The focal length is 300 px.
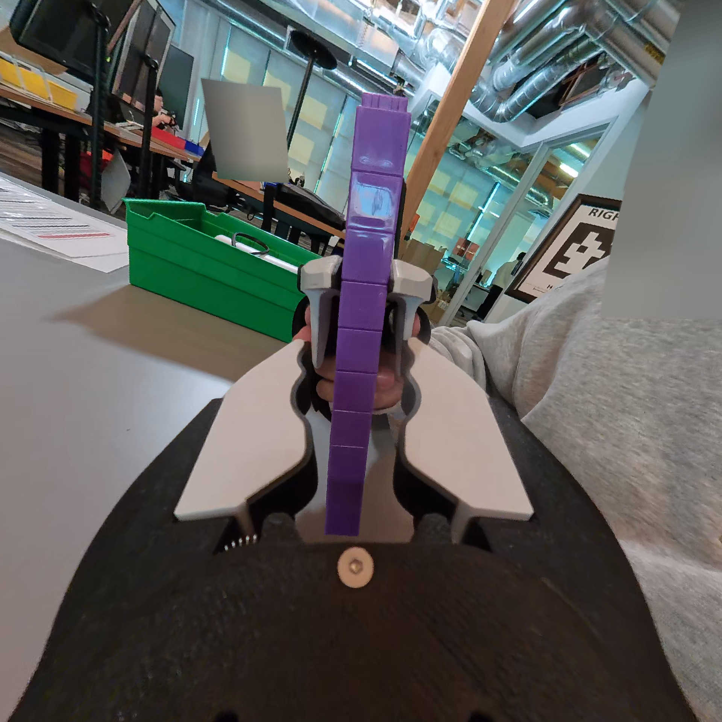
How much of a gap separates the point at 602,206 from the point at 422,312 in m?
0.856

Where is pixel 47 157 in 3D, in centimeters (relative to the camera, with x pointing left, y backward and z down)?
(229.3, -221.8, -149.1)

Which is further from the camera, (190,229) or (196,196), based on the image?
(196,196)

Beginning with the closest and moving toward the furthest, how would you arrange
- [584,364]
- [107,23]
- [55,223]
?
[584,364], [55,223], [107,23]

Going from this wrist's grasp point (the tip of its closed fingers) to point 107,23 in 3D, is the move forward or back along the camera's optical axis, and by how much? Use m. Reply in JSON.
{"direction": "forward", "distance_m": 0.609}

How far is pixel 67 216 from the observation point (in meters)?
0.502

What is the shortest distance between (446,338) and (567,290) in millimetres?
138

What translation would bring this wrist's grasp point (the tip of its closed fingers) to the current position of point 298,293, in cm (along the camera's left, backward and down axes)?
(8.1, -25.6, -8.0)

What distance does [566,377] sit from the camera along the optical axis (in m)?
0.267

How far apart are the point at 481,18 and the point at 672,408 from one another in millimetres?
3234

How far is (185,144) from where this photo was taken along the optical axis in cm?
358.5

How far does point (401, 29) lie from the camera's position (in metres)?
3.369

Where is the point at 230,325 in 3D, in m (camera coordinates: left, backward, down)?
(0.179, -0.417, -0.049)

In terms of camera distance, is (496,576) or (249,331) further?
(249,331)

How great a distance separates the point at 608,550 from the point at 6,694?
202 millimetres

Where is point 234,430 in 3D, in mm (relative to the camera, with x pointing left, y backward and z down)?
(34, -81, 19)

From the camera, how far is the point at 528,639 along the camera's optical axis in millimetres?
43

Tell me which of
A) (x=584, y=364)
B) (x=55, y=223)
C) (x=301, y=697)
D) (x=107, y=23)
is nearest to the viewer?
(x=301, y=697)

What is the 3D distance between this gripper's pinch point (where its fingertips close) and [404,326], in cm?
3.1

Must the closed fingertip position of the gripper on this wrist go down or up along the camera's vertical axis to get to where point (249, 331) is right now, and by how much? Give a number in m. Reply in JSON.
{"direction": "up", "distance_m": 0.032}

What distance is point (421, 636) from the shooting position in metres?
0.043

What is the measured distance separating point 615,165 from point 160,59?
3.122 meters

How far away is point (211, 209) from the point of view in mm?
3392

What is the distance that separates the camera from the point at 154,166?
3312mm

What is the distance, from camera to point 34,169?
9.847 feet

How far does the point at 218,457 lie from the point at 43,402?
231 millimetres

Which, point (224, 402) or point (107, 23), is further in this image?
point (107, 23)
